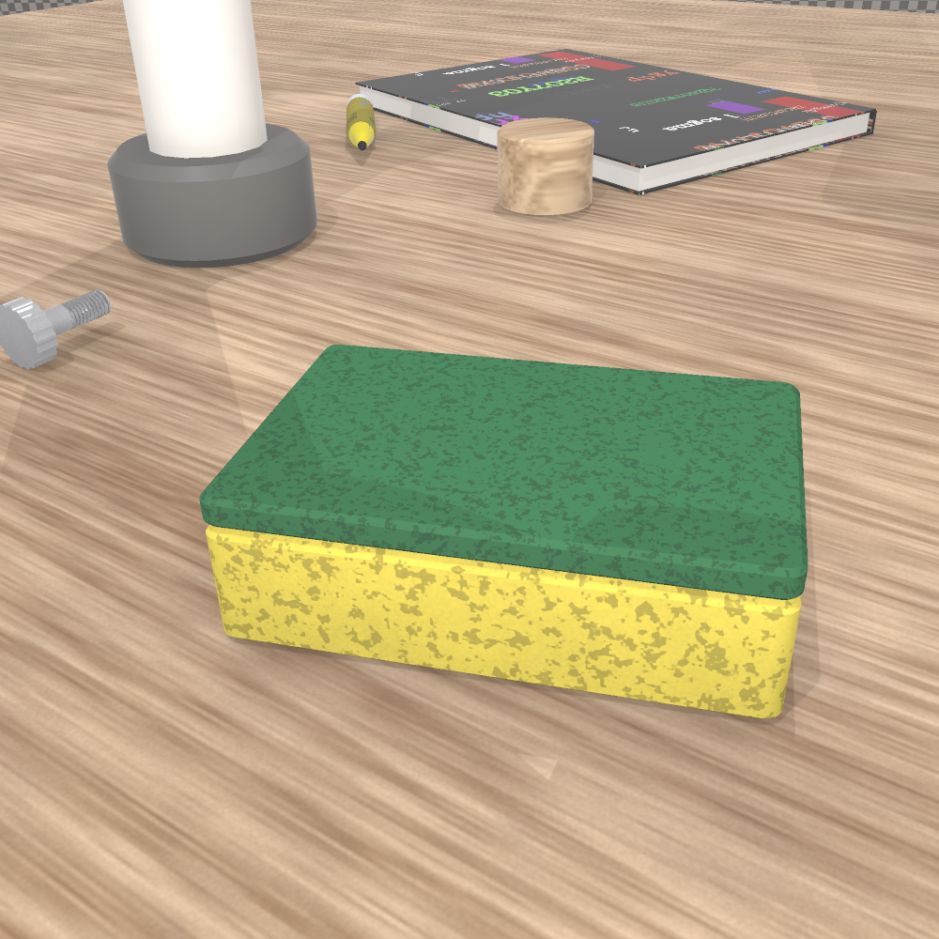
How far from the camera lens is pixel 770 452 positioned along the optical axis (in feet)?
0.603

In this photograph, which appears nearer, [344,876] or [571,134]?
[344,876]

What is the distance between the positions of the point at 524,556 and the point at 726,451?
45 mm

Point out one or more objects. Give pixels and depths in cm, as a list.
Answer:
- marker (361, 122): 48.7 cm
- book (625, 114): 49.3 cm

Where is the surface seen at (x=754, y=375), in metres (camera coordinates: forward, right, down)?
(0.281, 0.077, -0.025)

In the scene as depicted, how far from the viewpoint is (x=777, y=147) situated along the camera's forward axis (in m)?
0.463

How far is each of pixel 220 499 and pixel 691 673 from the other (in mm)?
83

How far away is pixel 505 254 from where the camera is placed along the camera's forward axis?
14.39 inches

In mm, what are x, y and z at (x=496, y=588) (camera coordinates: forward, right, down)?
(169, 4, 19)

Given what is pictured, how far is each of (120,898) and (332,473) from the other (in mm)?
73

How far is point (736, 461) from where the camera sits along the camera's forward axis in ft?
0.595

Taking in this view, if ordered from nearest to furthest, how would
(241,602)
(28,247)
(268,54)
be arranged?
(241,602), (28,247), (268,54)

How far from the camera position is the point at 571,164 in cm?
39.2

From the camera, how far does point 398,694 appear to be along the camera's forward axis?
17.9 centimetres

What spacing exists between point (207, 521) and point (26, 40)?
2.508 ft

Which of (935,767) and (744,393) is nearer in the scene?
(935,767)

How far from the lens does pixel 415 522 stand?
168 mm

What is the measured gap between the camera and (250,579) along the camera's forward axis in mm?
182
